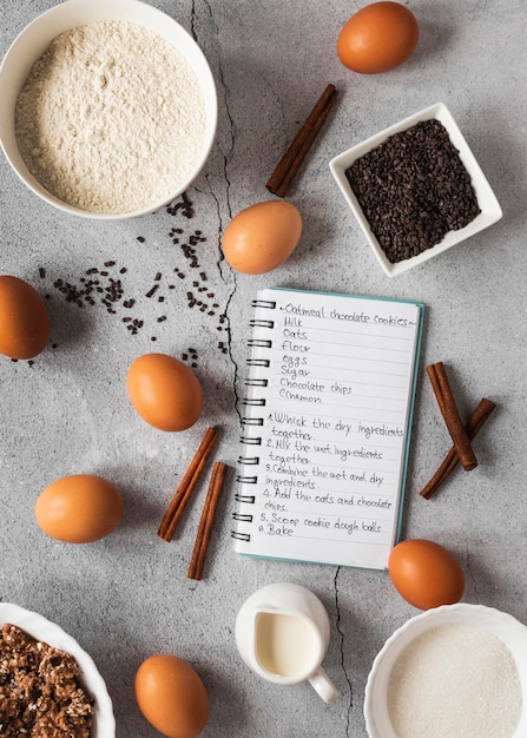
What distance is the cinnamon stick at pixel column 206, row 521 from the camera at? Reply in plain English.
The cinnamon stick at pixel column 206, row 521 has a depth from the camera of 70.3 cm.
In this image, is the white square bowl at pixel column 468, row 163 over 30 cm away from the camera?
yes
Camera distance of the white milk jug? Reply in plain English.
Measured from the camera, the white milk jug is 67.1 cm away.
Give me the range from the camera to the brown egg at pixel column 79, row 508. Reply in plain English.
Measured from the camera, the brown egg at pixel column 79, row 508 is 66.6 cm away.
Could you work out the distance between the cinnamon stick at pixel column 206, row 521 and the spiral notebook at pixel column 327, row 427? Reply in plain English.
The estimated distance from the spiral notebook at pixel column 327, row 427 to the cinnamon stick at pixel column 206, row 521 is 10.1 cm.
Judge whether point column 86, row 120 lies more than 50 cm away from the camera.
yes
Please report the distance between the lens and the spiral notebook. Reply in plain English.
The spiral notebook lies at roughly 70.9 cm from the camera.
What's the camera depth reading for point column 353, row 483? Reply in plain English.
The camera sees point column 353, row 483 at a depth of 70.9 cm.
